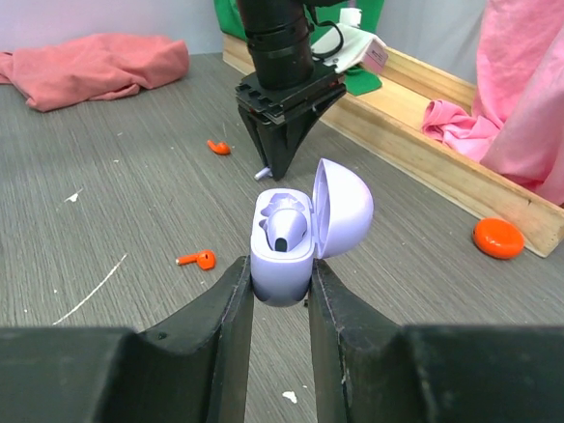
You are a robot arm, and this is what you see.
Question: Of the point at <284, 40> and the point at <168, 409>, which is a longer way from the camera?
Answer: the point at <284, 40>

Question: What distance separates the point at <395, 151> from the camera? Use cm. Roughly is fine. Spell it out.
Answer: forty-eight centimetres

Question: Hey, which is nearer the camera, the point at <86, 297> or the point at <241, 302>?
Answer: the point at <241, 302>

Question: Which is closer: the point at <180, 349>, the point at <294, 264>?
Answer: the point at <180, 349>

Question: Can you measure the point at <395, 151> to the point at <168, 409>? Use cm. Roughly is fine. Spell it out.
Answer: forty-six centimetres

